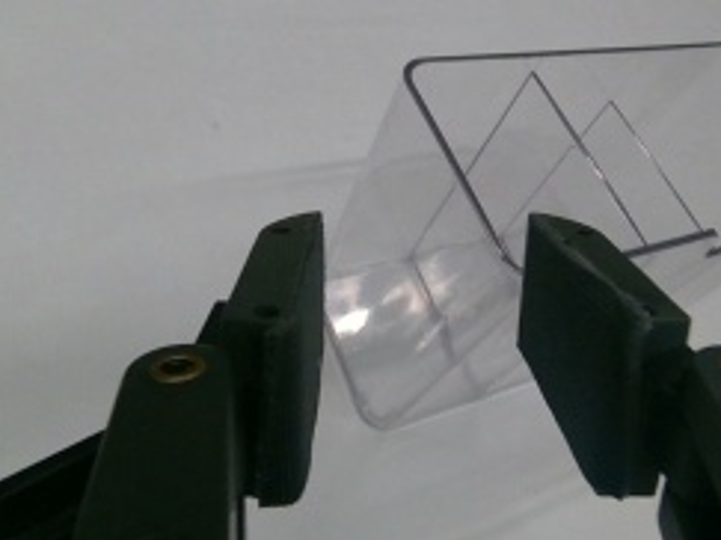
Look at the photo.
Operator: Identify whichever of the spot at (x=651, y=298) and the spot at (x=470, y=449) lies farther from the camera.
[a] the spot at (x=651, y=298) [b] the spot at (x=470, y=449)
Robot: b
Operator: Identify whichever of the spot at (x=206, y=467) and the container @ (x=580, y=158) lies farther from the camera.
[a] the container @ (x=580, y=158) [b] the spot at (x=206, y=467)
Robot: a
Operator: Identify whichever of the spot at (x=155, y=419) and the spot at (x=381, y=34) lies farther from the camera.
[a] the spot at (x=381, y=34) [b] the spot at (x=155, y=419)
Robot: a
